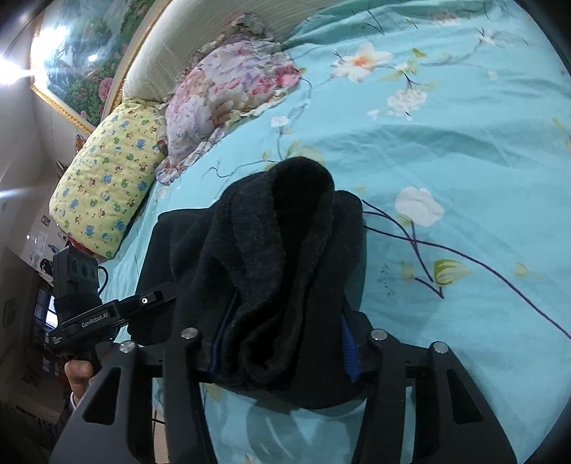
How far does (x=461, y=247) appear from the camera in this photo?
86mm

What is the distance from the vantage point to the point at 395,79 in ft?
0.60

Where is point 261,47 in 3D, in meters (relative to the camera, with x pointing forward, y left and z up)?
(0.353, 0.050, 0.418)

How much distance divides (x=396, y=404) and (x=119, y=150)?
0.78m

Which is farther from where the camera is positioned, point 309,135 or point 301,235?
point 309,135

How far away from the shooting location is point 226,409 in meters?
0.14

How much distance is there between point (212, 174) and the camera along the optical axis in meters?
0.36

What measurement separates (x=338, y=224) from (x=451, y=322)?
3.09 inches

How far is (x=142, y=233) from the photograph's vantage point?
45.8 centimetres

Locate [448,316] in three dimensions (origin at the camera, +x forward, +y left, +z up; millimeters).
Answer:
(77, -79, -39)

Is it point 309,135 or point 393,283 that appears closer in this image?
point 393,283

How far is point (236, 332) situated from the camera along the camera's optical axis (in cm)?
8.3

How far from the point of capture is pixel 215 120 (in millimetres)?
423

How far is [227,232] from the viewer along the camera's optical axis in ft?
0.33

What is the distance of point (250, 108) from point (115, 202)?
46.8cm

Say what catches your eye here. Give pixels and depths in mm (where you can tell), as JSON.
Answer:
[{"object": "padded headboard", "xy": [186, 46]}, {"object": "pants", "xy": [278, 250], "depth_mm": 91}, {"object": "yellow patterned pillow", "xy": [106, 178], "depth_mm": 489}, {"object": "floral pillow", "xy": [228, 93], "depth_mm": 377}]

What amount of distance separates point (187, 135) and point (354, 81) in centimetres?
40.9

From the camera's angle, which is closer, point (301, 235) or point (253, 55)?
point (301, 235)
